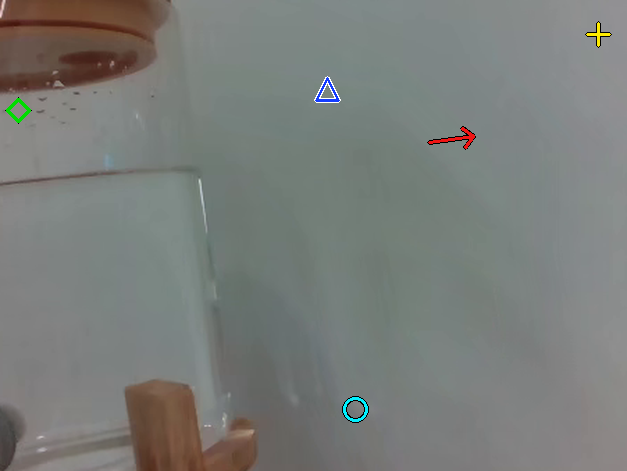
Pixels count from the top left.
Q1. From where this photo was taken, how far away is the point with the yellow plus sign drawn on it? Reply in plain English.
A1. The camera is 15.6 inches from the point with the yellow plus sign drawn on it.

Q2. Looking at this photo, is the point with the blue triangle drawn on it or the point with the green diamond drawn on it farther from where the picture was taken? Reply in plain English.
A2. The farther one is the point with the blue triangle drawn on it.

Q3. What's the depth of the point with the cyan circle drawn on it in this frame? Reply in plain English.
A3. I'd estimate 19.2 inches.

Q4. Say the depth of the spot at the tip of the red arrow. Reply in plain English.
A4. Depth: 17.0 inches.

